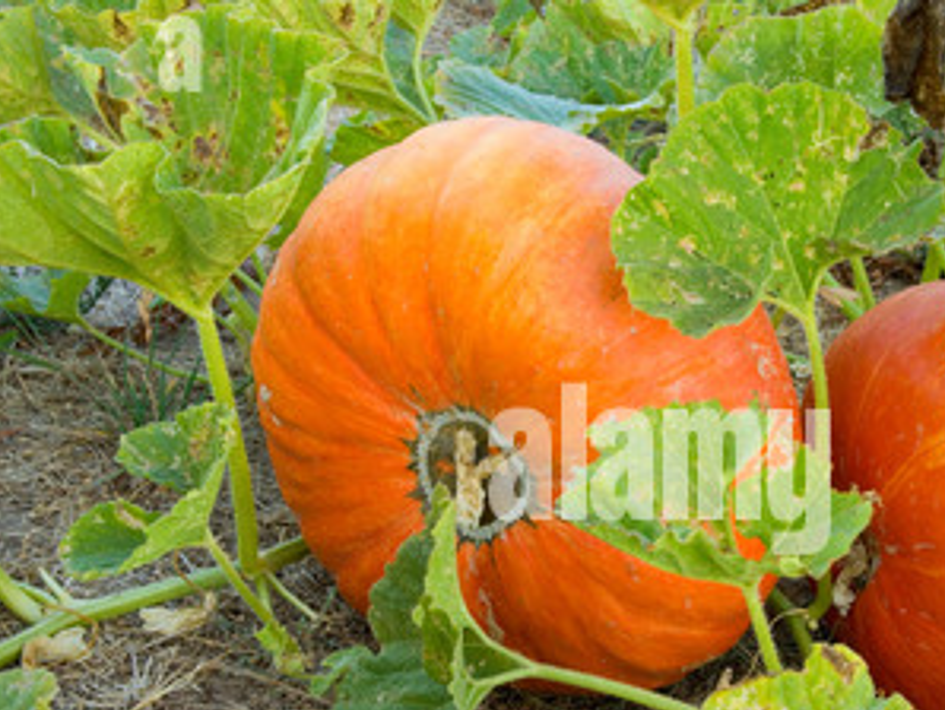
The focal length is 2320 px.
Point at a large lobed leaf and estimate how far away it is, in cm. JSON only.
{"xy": [765, 204], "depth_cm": 134.7}
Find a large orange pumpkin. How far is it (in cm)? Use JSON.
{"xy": [477, 347], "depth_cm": 141.3}
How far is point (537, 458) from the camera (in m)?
1.427
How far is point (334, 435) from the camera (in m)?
1.497
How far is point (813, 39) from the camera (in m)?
1.473
